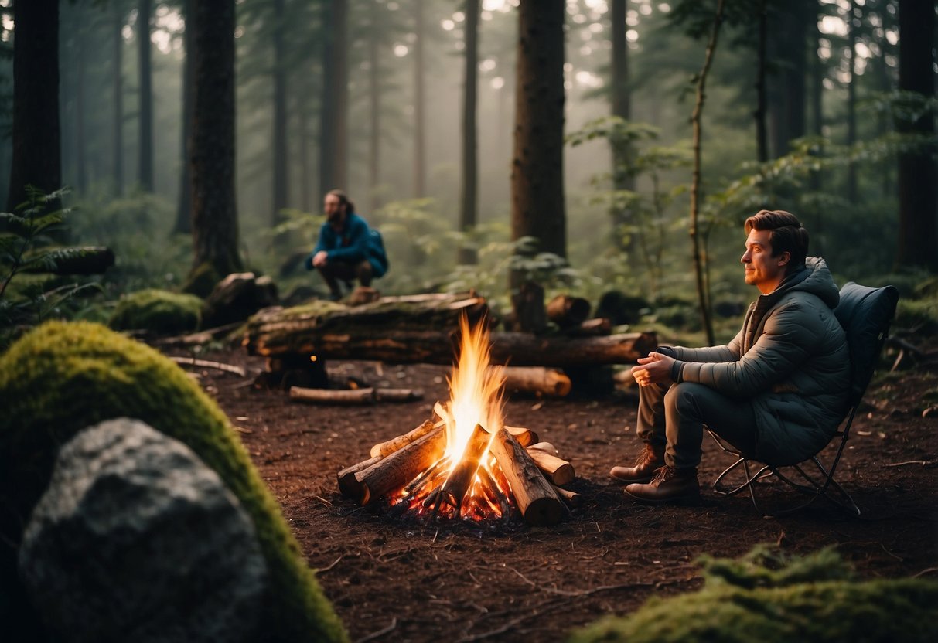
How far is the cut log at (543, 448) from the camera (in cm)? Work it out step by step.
Endpoints: (528, 446), (558, 454)
Physical span ~ 22.3 cm
Apparent span = sqrt((558 - 528)**2 + (454 - 446)**2) = 31 px
Focal length ~ 680 px
Depth = focal length * physical span / apparent span = 680 * 22.3 / 31 = 489.2 cm
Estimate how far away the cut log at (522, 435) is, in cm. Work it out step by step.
Endpoints: (507, 425), (528, 446)
Physical span ~ 21.9 cm
Apparent span = sqrt((528 - 507)**2 + (446 - 425)**2) = 30 px
Depth = focal length * physical span / apparent span = 680 * 21.9 / 30 = 496.4 cm
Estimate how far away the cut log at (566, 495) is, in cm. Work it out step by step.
Endpoints: (551, 485), (581, 496)
Physical span ~ 20.5 cm
Apparent span = sqrt((581 - 551)**2 + (496 - 485)**2) = 32 px
Depth = focal length * physical span / apparent span = 680 * 20.5 / 32 = 435.6 cm
